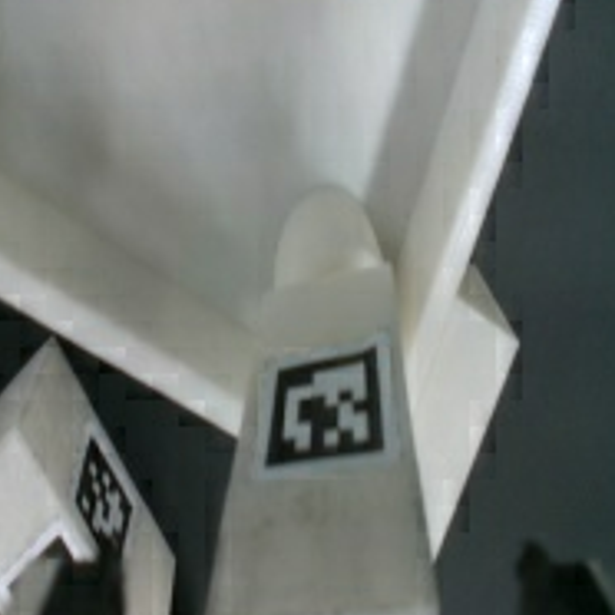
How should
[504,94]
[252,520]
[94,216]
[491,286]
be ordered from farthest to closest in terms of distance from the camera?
[491,286]
[94,216]
[504,94]
[252,520]

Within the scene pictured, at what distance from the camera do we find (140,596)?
0.163 meters

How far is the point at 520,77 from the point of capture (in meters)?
0.125

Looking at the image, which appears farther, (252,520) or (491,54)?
(491,54)

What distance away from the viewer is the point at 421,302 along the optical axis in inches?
5.54

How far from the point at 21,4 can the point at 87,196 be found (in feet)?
0.105

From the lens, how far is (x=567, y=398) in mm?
188

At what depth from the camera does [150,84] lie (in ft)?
0.467

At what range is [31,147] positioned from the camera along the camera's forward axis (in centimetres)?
14.3

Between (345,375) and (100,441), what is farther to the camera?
(100,441)

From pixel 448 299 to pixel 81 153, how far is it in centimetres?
10.3

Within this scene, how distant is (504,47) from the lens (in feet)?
0.416

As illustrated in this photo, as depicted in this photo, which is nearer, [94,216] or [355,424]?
[355,424]

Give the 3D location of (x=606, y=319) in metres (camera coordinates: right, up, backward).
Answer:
(0.101, -0.002, -0.181)

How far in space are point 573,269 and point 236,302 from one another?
0.110 meters

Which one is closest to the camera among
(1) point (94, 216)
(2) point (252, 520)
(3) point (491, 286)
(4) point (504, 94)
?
(2) point (252, 520)

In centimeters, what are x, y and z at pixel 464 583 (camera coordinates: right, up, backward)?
(6.0, -6.0, -20.3)

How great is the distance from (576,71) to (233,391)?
11.5 centimetres

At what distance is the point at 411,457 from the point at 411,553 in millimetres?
14

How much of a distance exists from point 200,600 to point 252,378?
0.107m

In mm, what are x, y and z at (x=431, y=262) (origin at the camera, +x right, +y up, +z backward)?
(33, 7, -140)

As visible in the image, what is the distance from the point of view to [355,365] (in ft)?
0.333

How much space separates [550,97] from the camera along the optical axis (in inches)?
6.30
